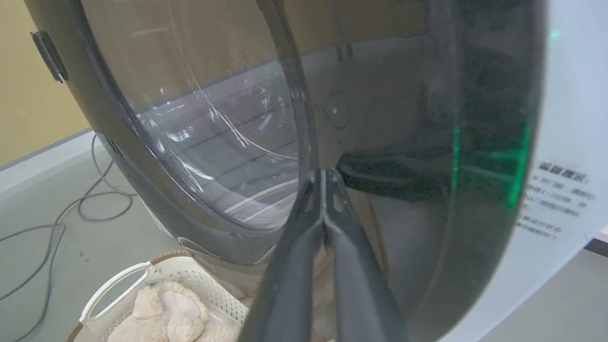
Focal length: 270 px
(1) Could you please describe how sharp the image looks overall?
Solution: Somewhat soft and hazy
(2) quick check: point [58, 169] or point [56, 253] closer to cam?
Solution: Point [56, 253].
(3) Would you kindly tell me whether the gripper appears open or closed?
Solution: The gripper appears closed, with its two fingers together at the tips.
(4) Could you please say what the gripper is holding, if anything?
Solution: The gripper does not appear to be holding anything, though its tips are in front of the dark, glossy door.
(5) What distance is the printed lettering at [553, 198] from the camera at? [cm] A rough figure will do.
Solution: 13 cm.
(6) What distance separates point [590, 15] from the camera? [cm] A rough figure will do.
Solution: 9 cm.
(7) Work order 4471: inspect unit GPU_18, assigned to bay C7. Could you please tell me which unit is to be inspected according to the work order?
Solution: GPU_18
